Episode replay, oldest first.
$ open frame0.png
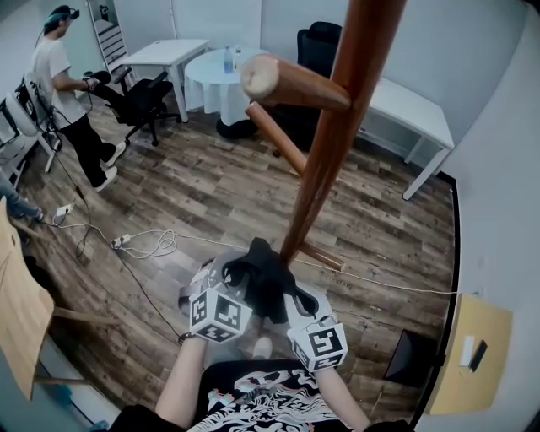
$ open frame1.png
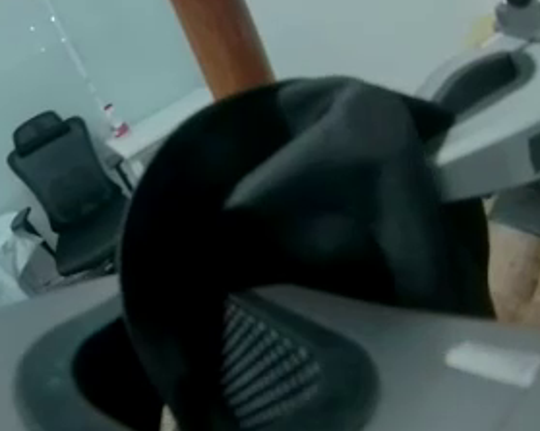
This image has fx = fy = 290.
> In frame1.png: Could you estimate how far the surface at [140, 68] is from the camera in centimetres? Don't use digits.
One hundred sixty-four centimetres.
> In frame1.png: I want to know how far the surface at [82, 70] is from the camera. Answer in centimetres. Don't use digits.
One hundred forty centimetres.
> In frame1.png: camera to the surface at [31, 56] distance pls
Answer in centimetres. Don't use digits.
One hundred seventeen centimetres.
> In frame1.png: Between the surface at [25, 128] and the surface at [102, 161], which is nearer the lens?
The surface at [25, 128].
